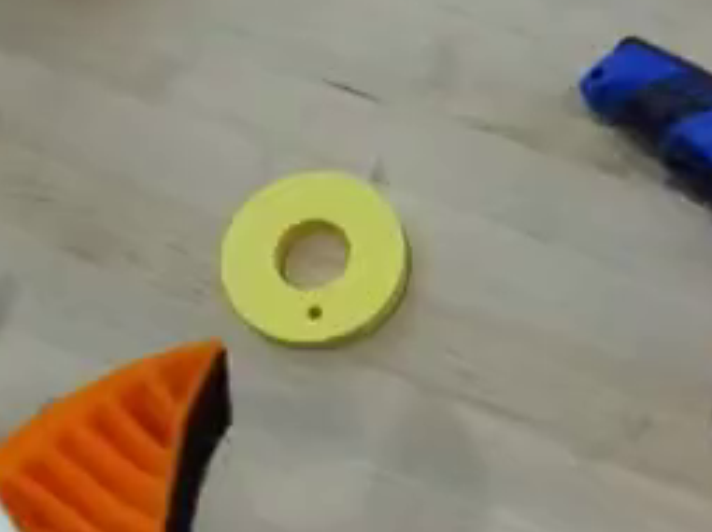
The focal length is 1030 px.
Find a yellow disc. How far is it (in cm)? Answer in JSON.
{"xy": [318, 200], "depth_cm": 50.4}
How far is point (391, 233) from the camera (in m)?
0.494
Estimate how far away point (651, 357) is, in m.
0.480
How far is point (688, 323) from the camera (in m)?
0.484
